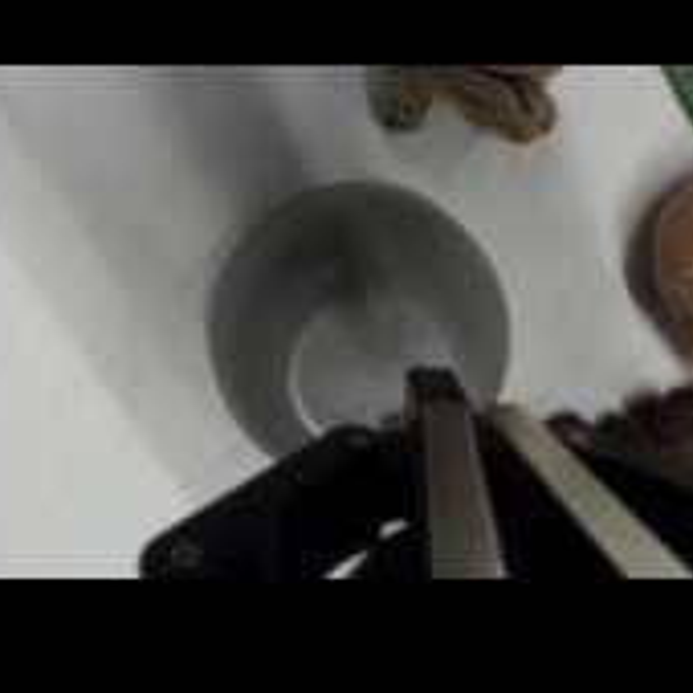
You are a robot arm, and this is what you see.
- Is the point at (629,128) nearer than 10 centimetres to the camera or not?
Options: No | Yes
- No
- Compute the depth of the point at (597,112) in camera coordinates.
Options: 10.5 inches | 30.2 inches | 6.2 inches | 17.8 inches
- 10.5 inches
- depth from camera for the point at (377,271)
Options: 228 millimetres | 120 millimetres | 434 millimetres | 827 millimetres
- 228 millimetres
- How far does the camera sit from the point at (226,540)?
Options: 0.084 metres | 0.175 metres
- 0.084 metres
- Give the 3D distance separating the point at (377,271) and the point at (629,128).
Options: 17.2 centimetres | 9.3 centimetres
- 17.2 centimetres
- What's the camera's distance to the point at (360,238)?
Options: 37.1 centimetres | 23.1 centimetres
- 23.1 centimetres
